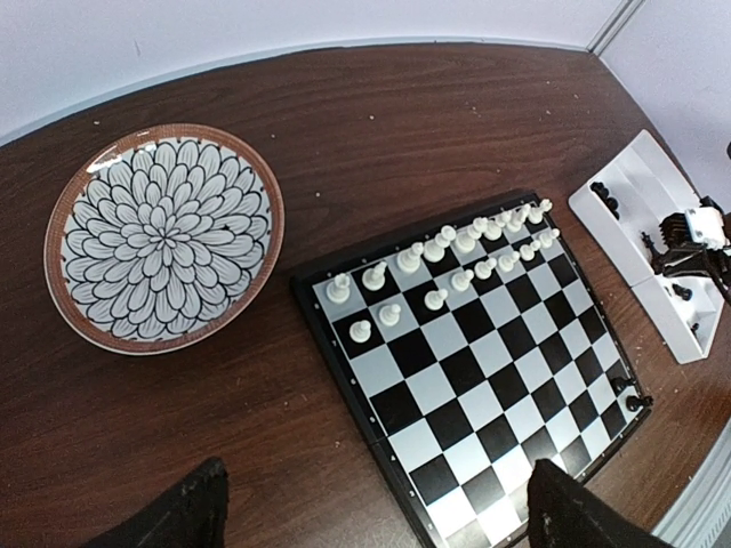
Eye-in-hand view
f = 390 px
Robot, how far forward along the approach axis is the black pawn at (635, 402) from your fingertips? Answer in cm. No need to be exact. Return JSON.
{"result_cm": 18}

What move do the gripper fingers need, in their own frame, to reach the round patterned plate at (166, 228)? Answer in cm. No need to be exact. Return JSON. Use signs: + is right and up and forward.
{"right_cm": -18, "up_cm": 1, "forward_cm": 22}

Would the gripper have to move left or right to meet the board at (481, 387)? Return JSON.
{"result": "right"}

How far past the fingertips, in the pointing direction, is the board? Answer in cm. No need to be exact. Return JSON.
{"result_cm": 18}

